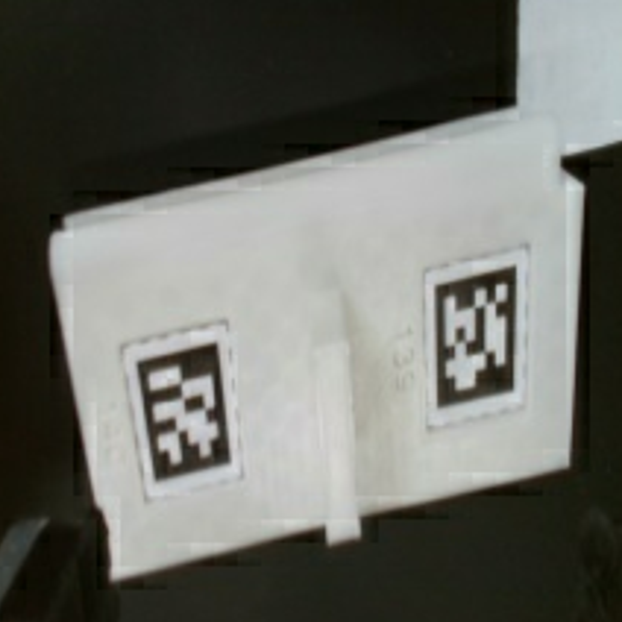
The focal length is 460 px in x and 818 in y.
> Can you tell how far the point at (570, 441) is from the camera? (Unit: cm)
~12.8 centimetres
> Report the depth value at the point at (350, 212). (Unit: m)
~0.112 metres
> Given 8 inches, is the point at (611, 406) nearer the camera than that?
Yes
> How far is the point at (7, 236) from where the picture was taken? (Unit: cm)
~11.8 centimetres
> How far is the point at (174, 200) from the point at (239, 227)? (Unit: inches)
~0.7 inches
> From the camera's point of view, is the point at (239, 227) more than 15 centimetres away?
No
